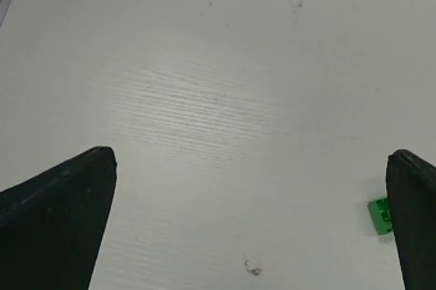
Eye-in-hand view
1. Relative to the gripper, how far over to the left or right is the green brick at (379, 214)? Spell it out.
eleven centimetres to the right
